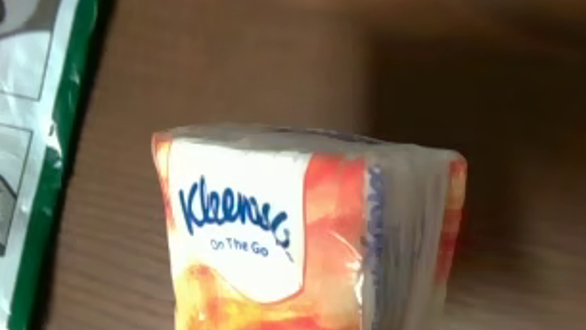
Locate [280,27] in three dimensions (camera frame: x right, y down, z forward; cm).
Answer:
(-0.3, -3.7, 17.0)

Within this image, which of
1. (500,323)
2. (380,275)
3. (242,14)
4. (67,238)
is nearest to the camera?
(380,275)

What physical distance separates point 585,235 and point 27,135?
156 millimetres

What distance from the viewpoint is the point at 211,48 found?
178 mm

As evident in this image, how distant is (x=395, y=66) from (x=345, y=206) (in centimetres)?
8.3

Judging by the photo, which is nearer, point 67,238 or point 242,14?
point 242,14

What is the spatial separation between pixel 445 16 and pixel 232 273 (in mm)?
91

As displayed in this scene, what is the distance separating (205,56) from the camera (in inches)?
7.03

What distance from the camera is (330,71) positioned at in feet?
0.543

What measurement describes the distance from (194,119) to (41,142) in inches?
1.85

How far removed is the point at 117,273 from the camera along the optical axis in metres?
0.190

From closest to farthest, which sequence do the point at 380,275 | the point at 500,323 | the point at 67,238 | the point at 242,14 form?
the point at 380,275, the point at 500,323, the point at 242,14, the point at 67,238

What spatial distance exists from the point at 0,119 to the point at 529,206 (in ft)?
0.488

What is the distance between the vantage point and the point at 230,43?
6.92 inches

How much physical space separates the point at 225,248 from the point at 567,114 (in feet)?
0.303

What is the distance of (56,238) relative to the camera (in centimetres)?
19.7

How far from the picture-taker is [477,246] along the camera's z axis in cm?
15.2

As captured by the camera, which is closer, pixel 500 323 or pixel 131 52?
pixel 500 323

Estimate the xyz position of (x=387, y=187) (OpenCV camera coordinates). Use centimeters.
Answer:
(1.3, 0.3, 8.5)

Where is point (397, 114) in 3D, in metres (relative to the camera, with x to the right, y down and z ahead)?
(0.027, -0.013, 0.159)

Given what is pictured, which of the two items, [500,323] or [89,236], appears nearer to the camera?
[500,323]

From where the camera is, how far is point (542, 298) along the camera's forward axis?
14.7cm

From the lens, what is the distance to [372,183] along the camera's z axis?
0.274 feet
